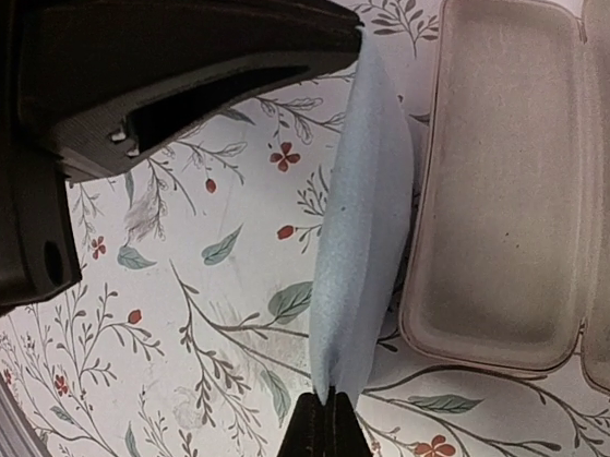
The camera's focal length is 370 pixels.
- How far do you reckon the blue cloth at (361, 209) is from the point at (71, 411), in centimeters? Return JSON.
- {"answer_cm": 23}
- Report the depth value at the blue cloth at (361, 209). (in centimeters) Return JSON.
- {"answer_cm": 11}
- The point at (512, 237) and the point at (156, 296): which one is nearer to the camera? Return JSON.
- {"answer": "point at (512, 237)"}
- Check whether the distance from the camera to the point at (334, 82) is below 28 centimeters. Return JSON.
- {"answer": true}
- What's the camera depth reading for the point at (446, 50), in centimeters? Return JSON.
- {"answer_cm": 15}
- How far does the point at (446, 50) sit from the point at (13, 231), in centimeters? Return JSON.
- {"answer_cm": 18}
